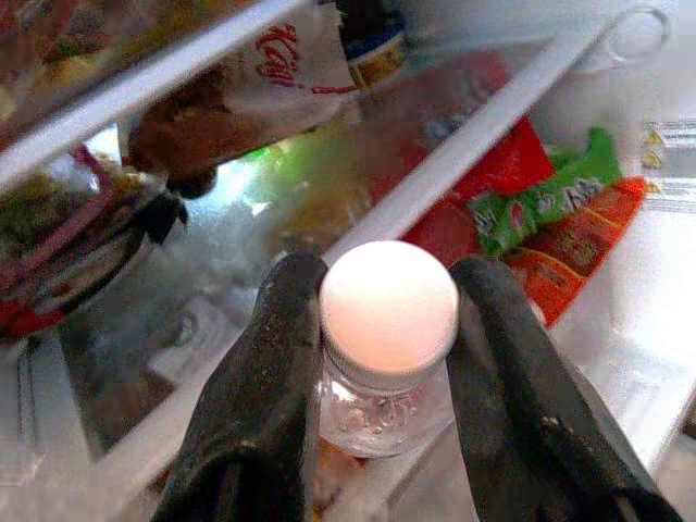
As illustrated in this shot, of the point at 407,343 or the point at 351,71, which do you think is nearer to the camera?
the point at 407,343

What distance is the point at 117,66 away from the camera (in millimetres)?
157

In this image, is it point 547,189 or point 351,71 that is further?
point 351,71

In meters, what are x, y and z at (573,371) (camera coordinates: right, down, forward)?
(0.033, 0.017, 0.066)

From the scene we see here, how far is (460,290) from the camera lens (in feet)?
0.289

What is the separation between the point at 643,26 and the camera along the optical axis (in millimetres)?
376

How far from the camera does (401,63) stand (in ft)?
1.741

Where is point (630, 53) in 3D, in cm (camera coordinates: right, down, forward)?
(25.1, -18.6, 39.3)

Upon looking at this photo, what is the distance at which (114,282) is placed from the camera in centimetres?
39.8

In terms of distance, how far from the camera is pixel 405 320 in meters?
0.084

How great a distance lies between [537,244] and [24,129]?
1.387ft

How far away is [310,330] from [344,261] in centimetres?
1.9

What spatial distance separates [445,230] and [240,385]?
0.360 m

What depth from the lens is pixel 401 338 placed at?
0.082 m

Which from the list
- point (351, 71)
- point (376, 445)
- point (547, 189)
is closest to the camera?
point (376, 445)

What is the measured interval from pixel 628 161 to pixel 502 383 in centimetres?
48.6

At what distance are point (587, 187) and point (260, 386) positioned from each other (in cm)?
43.0

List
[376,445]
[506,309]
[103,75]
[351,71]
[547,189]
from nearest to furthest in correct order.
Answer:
[506,309], [376,445], [103,75], [547,189], [351,71]

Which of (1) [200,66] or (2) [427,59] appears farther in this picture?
(2) [427,59]

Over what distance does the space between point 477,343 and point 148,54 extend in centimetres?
15.7

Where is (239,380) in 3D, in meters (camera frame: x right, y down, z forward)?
(-0.016, 0.017, 0.063)

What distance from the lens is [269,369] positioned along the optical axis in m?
0.063

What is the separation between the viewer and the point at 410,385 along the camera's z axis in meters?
0.085
